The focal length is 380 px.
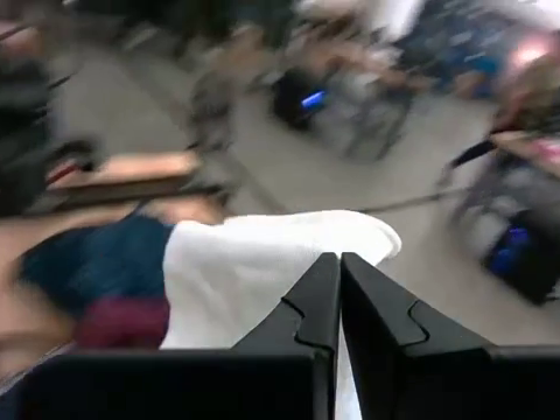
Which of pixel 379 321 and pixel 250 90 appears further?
pixel 250 90

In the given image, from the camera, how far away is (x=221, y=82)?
9.006ft

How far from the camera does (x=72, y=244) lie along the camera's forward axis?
593mm

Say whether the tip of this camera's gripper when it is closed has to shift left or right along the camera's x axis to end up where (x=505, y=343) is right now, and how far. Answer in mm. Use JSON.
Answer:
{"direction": "right", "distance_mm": 1290}

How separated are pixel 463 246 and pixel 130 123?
2737 mm

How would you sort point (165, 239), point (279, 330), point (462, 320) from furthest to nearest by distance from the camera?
point (462, 320) → point (165, 239) → point (279, 330)

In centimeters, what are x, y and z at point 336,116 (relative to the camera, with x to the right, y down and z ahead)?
(55.6, -91.3, 367.8)

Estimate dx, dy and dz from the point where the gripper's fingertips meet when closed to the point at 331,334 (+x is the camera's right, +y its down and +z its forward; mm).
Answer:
(-11, 2, -45)

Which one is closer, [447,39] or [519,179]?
[519,179]

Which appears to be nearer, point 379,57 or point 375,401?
point 375,401

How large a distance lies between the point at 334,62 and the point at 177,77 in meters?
1.639

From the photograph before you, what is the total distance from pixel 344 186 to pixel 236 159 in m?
0.897

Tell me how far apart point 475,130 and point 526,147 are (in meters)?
2.514

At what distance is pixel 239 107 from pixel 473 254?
8.357 ft

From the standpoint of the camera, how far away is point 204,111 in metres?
2.665

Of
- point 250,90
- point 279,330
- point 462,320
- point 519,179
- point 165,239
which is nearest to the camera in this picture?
point 279,330

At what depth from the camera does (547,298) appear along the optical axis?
2.331 metres

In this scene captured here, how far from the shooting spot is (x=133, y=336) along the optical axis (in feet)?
1.522

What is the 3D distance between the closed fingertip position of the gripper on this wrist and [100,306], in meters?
0.475

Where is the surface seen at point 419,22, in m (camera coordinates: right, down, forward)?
(1.511, -2.027, 3.988)

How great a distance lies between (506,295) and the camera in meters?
2.469

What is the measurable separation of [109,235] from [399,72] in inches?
137.98

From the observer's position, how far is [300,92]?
11.735ft

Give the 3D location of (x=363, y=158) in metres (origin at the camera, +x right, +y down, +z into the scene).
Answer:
(0.821, -0.507, 3.677)

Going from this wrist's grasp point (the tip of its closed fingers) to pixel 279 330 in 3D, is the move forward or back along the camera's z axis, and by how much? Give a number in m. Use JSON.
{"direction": "back", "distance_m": 0.044}

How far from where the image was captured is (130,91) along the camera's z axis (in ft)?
11.431

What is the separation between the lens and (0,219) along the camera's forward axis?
0.674 metres
